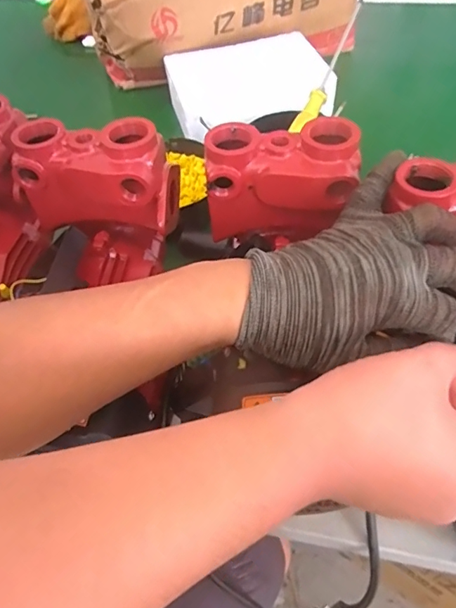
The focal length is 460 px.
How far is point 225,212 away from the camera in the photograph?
1.222 feet

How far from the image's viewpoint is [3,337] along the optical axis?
0.818ft

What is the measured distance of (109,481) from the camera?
15.7 cm

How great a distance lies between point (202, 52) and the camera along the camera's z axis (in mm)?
689

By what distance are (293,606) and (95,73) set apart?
114.1cm

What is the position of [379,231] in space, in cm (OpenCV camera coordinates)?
(9.3, -4.4, 28.5)

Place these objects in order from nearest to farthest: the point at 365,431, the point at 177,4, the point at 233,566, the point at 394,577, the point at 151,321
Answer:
the point at 365,431
the point at 151,321
the point at 233,566
the point at 177,4
the point at 394,577

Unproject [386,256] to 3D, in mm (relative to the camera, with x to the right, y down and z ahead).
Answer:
(91, -27, 270)

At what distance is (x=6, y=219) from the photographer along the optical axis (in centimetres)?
45.3

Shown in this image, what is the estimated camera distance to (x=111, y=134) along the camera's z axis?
35.3 centimetres

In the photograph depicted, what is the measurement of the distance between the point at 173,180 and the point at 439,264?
0.734ft

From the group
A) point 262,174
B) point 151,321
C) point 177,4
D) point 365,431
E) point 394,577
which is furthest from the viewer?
point 394,577

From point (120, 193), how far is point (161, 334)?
0.140m

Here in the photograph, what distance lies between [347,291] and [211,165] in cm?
14.6

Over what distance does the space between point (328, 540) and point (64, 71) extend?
3.223 feet

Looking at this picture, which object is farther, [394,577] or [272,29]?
[394,577]

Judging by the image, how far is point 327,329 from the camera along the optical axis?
262mm

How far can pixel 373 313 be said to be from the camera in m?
0.258

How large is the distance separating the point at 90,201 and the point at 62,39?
665mm

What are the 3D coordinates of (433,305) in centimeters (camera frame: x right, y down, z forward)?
(11.8, 0.1, 26.7)

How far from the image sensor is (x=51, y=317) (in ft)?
0.853

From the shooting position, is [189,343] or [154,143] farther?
[154,143]

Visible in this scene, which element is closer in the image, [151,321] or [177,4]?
[151,321]
